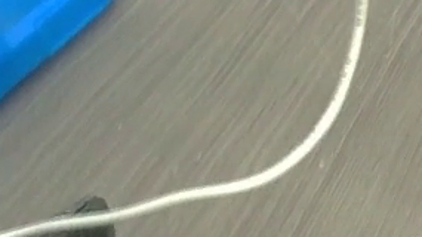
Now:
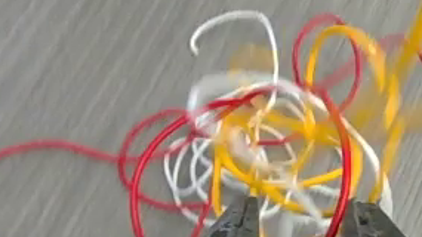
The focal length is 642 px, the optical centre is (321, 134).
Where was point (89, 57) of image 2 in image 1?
out of view
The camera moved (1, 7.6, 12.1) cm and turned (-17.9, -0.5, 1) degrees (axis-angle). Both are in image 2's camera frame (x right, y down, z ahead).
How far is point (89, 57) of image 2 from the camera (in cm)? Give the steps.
In image 1: out of view, so can't triangulate
Estimated depth ≈ 27.7 cm
